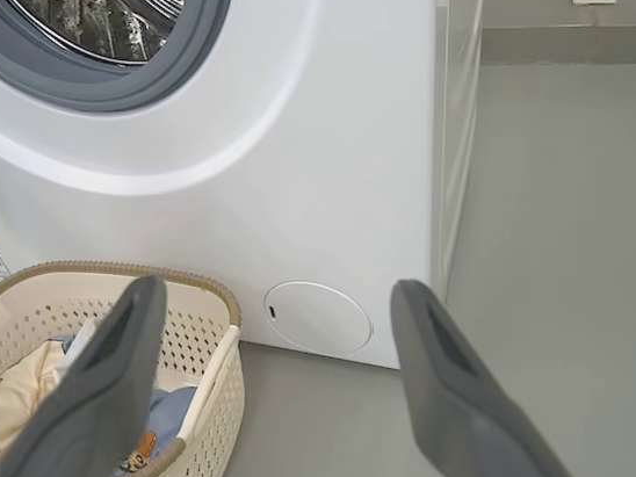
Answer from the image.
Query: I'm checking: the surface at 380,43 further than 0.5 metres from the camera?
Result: no
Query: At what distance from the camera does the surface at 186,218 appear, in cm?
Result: The range from the camera to the surface at 186,218 is 50.7 centimetres.
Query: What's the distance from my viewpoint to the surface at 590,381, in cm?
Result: In this image, the depth of the surface at 590,381 is roughly 55.3 centimetres.
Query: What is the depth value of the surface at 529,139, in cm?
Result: The surface at 529,139 appears at a camera distance of 86.4 centimetres.
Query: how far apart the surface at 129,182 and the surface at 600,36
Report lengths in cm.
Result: The estimated distance from the surface at 600,36 to the surface at 129,182 is 84.4 centimetres.
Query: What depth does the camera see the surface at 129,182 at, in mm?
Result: The z-distance from the camera to the surface at 129,182 is 511 millimetres.
